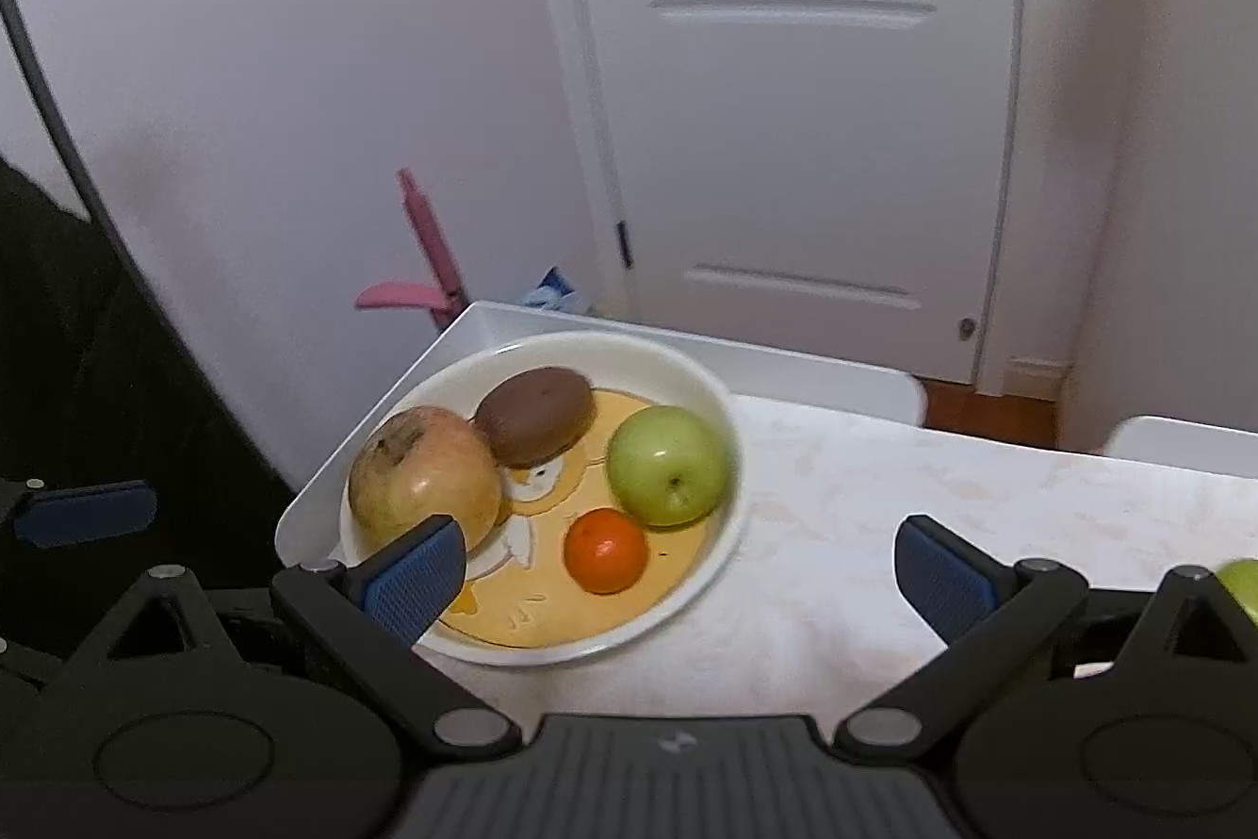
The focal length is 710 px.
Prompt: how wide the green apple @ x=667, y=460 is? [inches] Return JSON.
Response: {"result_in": 2}

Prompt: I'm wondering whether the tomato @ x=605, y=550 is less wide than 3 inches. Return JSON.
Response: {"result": true}

